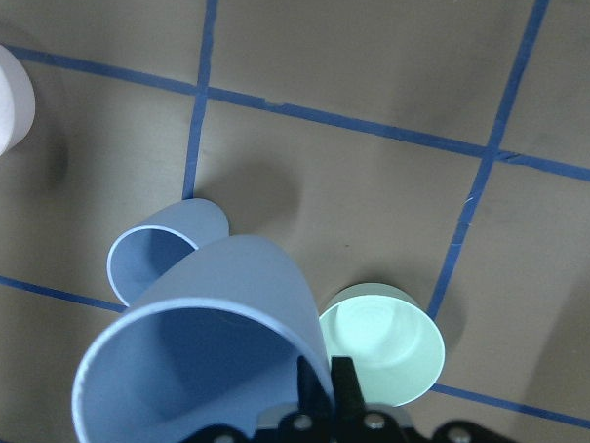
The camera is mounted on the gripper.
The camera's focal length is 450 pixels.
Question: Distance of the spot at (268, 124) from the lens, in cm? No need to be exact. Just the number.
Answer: 39

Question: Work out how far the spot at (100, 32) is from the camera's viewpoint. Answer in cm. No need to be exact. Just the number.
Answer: 38

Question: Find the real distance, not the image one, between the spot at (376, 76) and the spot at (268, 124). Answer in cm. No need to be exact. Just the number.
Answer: 10

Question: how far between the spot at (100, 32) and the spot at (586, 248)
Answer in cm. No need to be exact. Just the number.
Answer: 45

